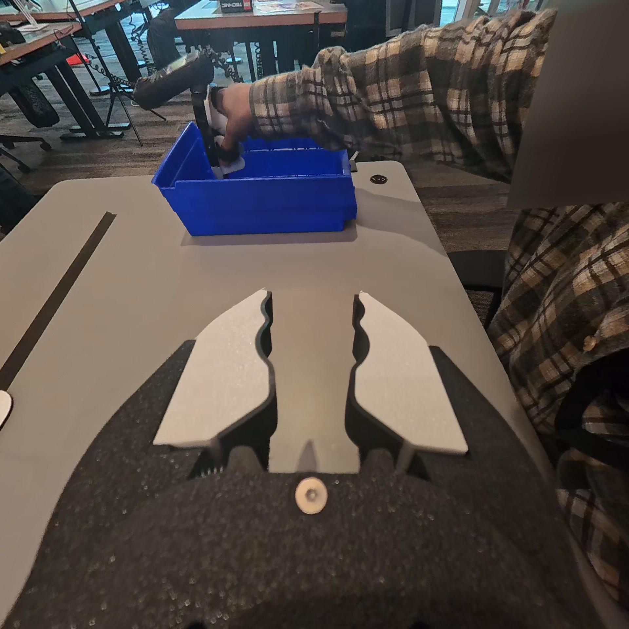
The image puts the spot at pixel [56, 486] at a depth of 9.9 inches.
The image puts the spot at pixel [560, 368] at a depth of 9.3 inches.
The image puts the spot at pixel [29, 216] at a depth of 19.9 inches.
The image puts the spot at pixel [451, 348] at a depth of 12.6 inches.
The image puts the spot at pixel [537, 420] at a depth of 10.7 inches.
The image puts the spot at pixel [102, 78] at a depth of 130.9 inches.
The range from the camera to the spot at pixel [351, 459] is 10.1 inches.
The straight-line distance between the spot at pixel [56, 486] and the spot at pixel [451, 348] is 17.1 inches.
